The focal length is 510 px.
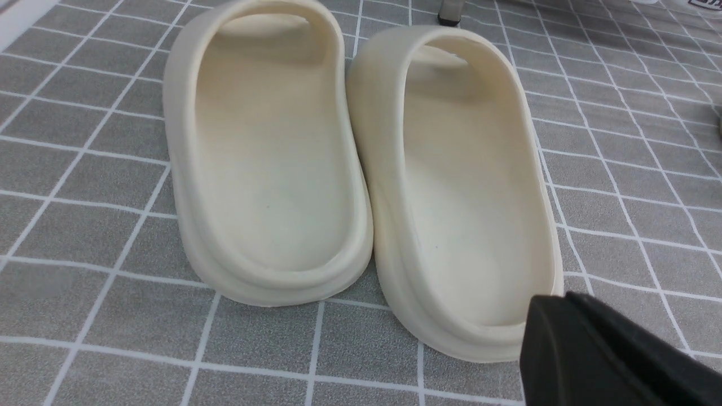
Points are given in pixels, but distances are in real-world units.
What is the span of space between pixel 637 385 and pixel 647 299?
22.9 cm

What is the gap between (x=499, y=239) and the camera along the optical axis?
0.880 feet

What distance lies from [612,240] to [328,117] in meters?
0.188

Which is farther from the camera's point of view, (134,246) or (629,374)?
(134,246)

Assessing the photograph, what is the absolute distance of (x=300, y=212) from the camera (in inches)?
10.08

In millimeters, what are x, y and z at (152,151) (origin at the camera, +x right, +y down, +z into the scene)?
(-123, -34, 299)

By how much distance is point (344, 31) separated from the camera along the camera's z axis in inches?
17.53

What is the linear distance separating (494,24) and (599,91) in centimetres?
12.8

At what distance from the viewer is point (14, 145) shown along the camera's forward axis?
0.283 metres

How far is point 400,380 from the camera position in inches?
8.72

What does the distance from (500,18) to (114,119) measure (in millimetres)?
390

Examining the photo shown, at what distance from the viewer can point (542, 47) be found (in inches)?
19.53

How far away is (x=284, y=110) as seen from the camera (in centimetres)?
31.2

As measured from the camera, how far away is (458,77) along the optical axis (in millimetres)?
325

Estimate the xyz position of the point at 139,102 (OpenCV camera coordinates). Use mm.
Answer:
(-144, -69, 329)

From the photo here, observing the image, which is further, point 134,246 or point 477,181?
point 477,181

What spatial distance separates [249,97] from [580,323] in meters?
0.260

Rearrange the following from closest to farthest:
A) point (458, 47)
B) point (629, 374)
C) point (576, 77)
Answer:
point (629, 374)
point (458, 47)
point (576, 77)

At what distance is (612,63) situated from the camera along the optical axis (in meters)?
0.497

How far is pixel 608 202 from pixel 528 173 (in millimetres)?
94

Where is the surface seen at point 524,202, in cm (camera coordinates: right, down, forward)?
(8.8, -0.4, 28.0)

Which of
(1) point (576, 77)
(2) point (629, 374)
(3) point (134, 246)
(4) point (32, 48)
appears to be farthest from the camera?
(1) point (576, 77)

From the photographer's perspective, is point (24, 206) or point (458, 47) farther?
point (458, 47)
